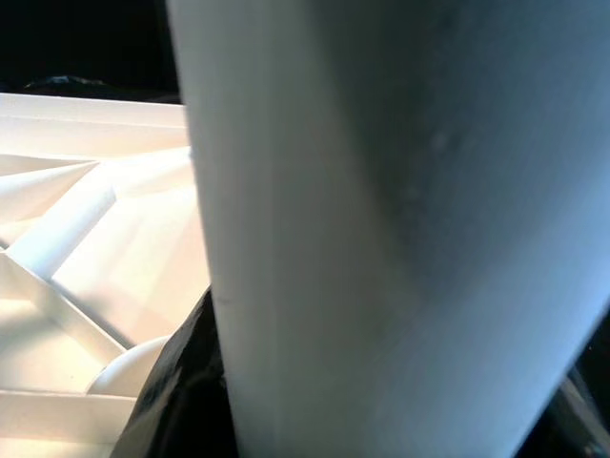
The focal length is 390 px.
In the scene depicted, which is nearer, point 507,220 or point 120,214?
point 507,220

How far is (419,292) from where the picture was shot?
0.159 feet

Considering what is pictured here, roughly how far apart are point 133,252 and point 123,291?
3.0 centimetres

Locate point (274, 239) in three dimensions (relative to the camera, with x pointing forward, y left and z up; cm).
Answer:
(4.9, 0.4, -0.2)

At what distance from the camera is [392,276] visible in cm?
4.8

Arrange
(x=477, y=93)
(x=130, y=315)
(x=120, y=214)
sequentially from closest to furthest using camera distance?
(x=477, y=93) < (x=130, y=315) < (x=120, y=214)

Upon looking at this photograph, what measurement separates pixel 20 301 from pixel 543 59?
20.7 cm

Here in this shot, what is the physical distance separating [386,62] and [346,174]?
0.48 inches

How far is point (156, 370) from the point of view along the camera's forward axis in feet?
0.205

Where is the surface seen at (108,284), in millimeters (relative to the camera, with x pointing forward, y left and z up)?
(183, 93, -29)

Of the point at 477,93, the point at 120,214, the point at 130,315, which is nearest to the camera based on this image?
the point at 477,93

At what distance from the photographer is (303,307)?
0.169ft

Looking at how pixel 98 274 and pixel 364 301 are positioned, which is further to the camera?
pixel 98 274

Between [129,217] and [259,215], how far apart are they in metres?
0.206

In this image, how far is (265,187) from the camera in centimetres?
4.7

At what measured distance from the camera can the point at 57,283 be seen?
181 mm

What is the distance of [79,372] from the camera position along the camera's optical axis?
14.4 centimetres

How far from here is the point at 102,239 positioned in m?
0.212

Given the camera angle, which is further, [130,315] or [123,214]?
[123,214]

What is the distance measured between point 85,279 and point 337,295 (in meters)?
0.175

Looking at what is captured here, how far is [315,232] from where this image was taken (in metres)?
0.047

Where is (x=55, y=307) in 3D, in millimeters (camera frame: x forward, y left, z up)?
(167, 107, -36)

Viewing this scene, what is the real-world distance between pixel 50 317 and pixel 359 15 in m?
0.183
